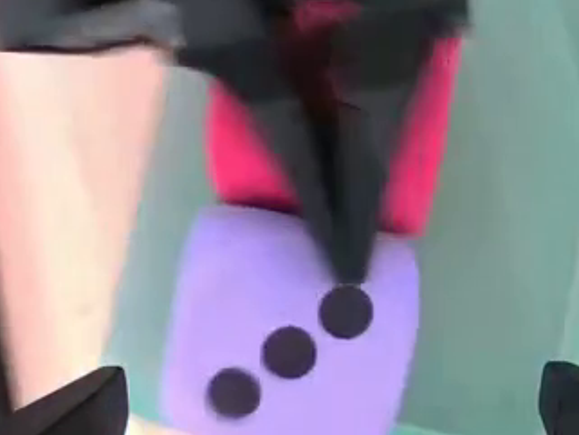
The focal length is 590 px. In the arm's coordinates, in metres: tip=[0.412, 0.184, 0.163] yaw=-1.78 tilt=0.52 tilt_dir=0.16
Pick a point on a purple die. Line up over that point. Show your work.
Purple die: pixel (293, 345)
Going straight down, the gripper lands at: (362, 375)
Gap right in the image ≈ -0.020 m
Gap up in the image ≈ 0.009 m
Image right, in the arm's axes = (cos(yaw), sin(yaw)) = (cos(-1.78), sin(-1.78)) = (-0.208, -0.978)
Image up, in the arm's axes = (-sin(yaw), cos(yaw)) = (0.978, -0.208)
Move = gap right · image right + gap up · image up = -0.020 · (-0.208, -0.978) + 0.009 · (0.978, -0.208) = (0.013, 0.018) m
New position = tip + move = (0.412, 0.184) + (0.013, 0.018) = (0.425, 0.202) m
Distance to move = √(0.013² + 0.018²) = 0.022 m
Lined up already (within 0.02 m)? 0.022 ≥ 0.02, so no
